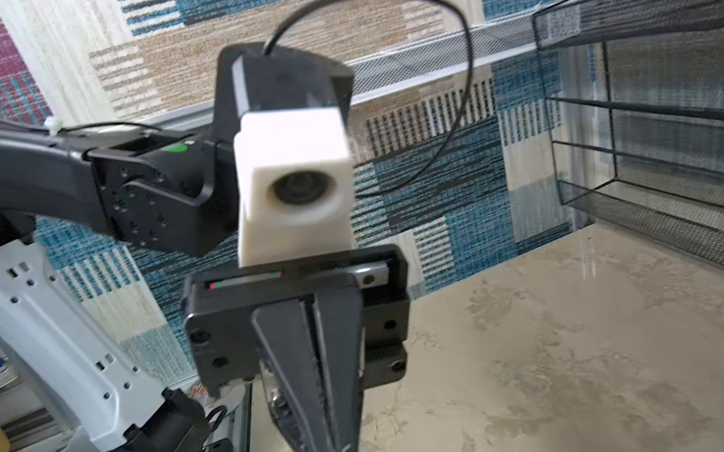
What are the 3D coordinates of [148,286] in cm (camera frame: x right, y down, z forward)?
(-35.4, 9.7, 71.2)

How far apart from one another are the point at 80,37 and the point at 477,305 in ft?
2.23

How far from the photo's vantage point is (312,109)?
131mm

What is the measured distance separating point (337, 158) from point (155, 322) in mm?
718

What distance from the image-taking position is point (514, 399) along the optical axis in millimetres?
474

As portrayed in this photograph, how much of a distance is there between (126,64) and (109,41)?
3.2cm

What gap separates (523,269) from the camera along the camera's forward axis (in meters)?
0.72

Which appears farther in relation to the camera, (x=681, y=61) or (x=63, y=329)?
(x=681, y=61)

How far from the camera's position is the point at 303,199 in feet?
0.46

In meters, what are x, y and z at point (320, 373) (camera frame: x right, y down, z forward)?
(-0.015, 0.053, 0.154)

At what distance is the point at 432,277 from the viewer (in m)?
0.82

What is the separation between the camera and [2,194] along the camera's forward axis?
30.8 cm

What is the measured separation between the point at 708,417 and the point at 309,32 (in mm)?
687

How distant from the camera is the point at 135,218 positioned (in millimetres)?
268

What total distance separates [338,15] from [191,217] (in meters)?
0.52

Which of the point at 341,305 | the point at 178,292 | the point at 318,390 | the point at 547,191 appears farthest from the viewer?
the point at 547,191

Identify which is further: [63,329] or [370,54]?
[370,54]

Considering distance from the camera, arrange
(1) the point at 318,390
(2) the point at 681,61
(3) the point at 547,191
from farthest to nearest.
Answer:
(3) the point at 547,191, (2) the point at 681,61, (1) the point at 318,390

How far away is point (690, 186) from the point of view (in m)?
0.59

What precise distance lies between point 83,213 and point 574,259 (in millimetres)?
693

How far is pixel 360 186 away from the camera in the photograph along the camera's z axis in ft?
2.43

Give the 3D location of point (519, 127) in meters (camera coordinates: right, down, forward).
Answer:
(0.302, -0.174, 0.778)

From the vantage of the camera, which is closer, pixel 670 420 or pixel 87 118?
pixel 670 420
